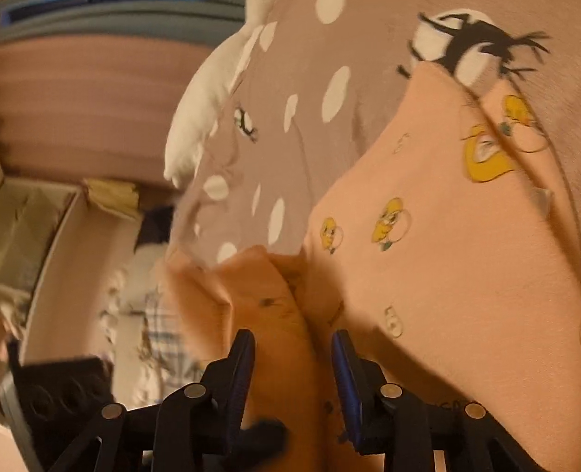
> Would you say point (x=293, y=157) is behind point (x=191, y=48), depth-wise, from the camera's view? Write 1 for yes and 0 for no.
0
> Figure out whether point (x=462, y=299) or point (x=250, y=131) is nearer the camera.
Point (x=462, y=299).
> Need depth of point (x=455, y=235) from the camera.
~3.9 in.
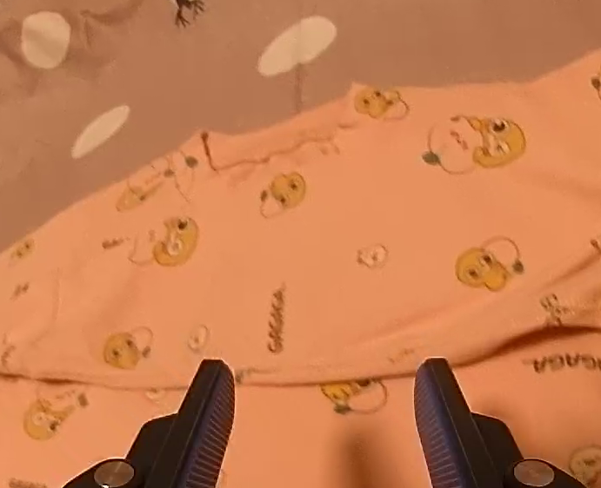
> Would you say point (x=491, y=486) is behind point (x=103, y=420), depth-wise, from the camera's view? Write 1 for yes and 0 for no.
0
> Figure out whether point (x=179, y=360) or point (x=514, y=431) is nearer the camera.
Point (x=514, y=431).
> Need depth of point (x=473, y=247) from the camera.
~8.1 in.
